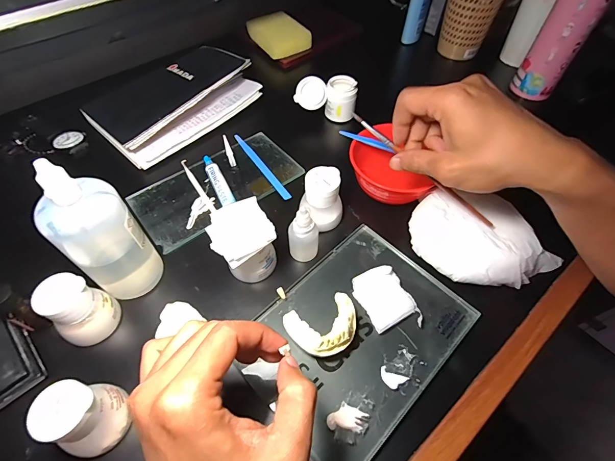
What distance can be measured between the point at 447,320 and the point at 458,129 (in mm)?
179

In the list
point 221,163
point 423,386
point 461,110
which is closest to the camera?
point 461,110

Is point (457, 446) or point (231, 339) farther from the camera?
point (457, 446)

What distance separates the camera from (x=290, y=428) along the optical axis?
18.0cm

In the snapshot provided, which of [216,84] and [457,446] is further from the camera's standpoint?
[216,84]

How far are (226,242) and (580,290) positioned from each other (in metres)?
0.350

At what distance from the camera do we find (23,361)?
29.0 cm

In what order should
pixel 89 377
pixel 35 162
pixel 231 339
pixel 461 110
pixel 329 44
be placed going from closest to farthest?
pixel 231 339
pixel 35 162
pixel 461 110
pixel 89 377
pixel 329 44

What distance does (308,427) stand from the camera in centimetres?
18.4

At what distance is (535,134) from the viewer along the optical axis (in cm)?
24.3

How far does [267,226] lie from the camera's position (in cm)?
31.5

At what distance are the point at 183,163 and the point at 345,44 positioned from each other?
440 millimetres

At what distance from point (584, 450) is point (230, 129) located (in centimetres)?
119.7

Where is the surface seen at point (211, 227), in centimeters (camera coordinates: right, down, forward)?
(-8.8, -0.3, 31.1)

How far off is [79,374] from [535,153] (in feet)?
1.412

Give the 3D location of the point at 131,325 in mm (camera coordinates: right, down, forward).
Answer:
(-190, 103, 366)

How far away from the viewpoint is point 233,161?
441mm

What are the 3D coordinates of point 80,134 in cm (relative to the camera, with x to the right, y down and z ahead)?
(-30.0, -12.7, 44.7)

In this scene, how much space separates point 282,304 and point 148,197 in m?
0.219

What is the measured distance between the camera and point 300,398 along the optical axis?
190 millimetres

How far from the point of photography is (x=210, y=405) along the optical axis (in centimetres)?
16.9

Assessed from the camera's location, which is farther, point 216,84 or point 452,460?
point 216,84

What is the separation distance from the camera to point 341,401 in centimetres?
28.5
